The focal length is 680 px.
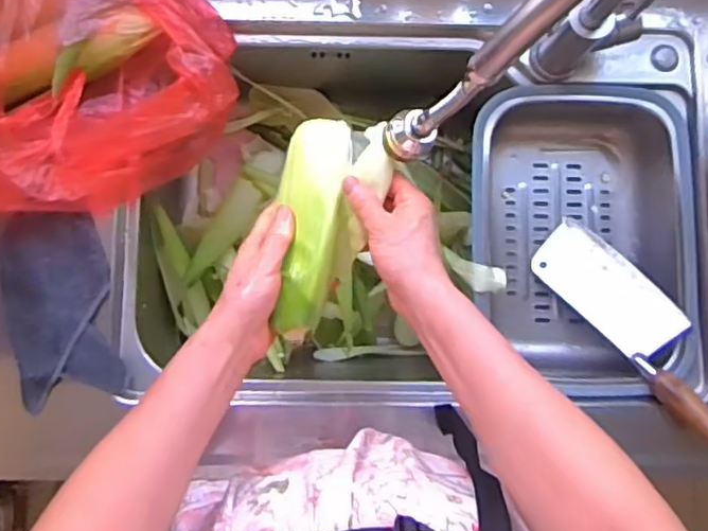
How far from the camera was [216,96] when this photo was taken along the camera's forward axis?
66.6cm

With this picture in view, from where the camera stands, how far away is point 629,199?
2.723 ft

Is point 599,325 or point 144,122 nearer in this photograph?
point 144,122

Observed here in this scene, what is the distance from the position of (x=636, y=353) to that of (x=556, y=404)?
0.325m

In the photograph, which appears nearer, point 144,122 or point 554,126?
point 144,122

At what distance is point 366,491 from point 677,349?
0.442 m

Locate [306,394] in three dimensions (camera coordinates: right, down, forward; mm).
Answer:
(-52, 137, 739)

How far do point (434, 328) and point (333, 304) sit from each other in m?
0.294

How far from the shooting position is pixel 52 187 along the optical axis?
625mm

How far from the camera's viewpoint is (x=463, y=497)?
0.513m

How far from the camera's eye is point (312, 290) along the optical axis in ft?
1.898

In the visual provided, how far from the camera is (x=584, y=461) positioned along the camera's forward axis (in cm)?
45.5

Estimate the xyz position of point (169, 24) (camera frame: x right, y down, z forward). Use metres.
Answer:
(-0.188, -0.244, 0.661)

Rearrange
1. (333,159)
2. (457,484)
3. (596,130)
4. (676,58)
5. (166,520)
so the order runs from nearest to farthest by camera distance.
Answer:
(166,520) < (457,484) < (333,159) < (676,58) < (596,130)

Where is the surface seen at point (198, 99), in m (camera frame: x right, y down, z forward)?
(-0.155, -0.166, 0.655)

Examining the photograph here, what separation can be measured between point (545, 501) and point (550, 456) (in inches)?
1.20

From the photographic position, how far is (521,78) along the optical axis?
0.765 m

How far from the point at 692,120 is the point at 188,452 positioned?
64.5cm

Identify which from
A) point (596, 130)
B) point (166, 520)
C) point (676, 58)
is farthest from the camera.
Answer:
point (596, 130)

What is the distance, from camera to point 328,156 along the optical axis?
0.610m

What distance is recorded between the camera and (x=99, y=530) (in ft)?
1.403

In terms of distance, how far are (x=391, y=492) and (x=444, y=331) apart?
0.402 feet

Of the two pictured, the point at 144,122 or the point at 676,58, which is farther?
the point at 676,58
